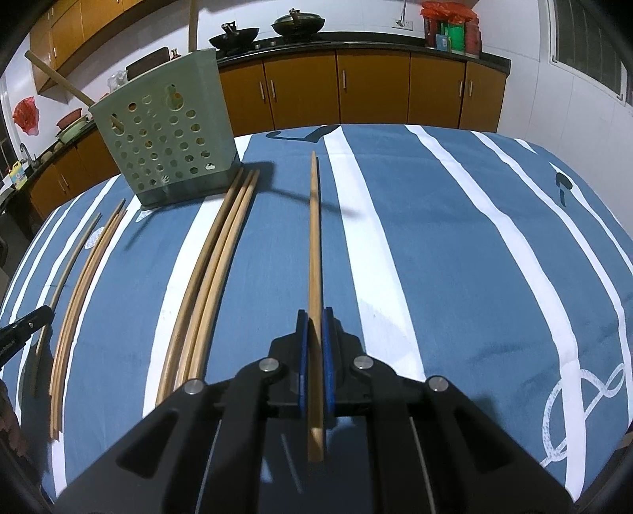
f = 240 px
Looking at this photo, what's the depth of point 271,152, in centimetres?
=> Roughly 28.2 cm.
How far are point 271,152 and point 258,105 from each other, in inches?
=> Estimated: 45.5 in.
